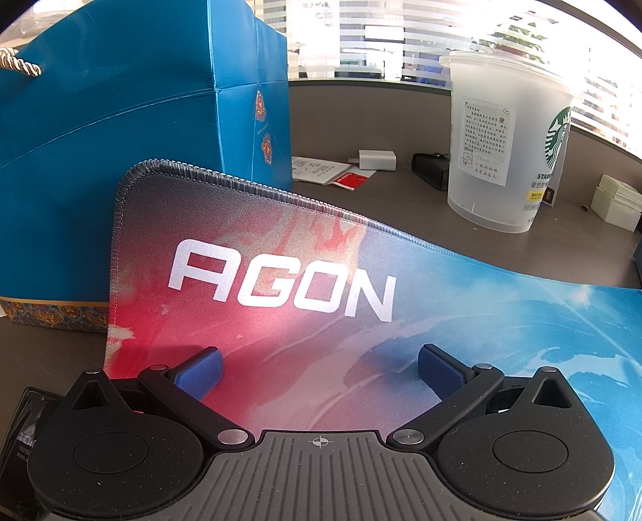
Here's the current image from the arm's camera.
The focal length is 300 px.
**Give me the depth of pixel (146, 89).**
Pixel (146, 89) sits about 8.1 cm away.

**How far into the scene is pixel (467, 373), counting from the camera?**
9.8 cm.

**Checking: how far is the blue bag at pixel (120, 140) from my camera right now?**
That's 9.2 cm.

